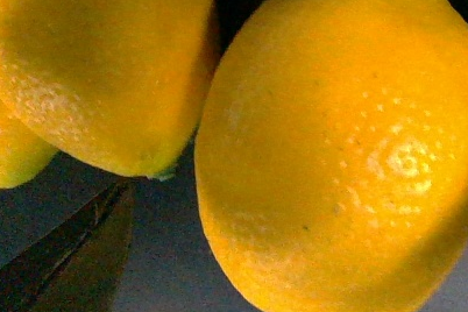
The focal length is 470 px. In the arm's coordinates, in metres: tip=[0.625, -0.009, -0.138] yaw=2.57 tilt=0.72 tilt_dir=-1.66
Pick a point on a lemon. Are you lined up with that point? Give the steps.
Lemon: at (345, 136)
Spot straight below the gripper: (320, 199)
Error right in the picture: about 0.010 m
Error up in the picture: about 0.014 m
Picture right, in the arm's axes = (cos(yaw), sin(yaw)) = (cos(2.57), sin(2.57)) = (-0.841, 0.541)
Picture up, in the arm's axes = (-sin(yaw), cos(yaw)) = (-0.541, -0.841)
Move = error right * picture right + error up * picture up = 0.010 * (-0.841, 0.541) + 0.014 * (-0.541, -0.841) = (-0.016, -0.006) m
Goal = tip + move = (0.625, -0.009) + (-0.016, -0.006) = (0.609, -0.015) m
Length of the move = sqrt((-0.016)^2 + (-0.006)^2) = 0.017 m
Lined up (within 0.02 m)? 0.017 < 0.02, so yes
